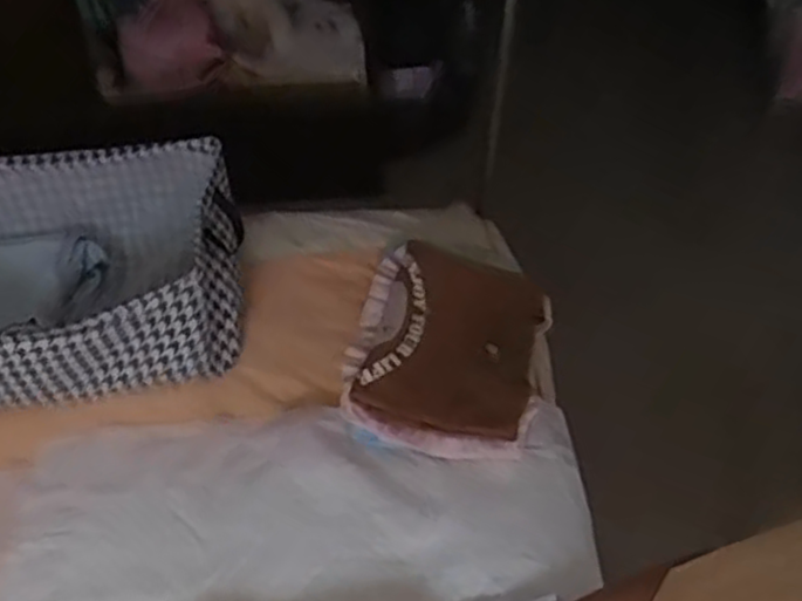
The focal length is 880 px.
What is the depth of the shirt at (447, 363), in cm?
121.7
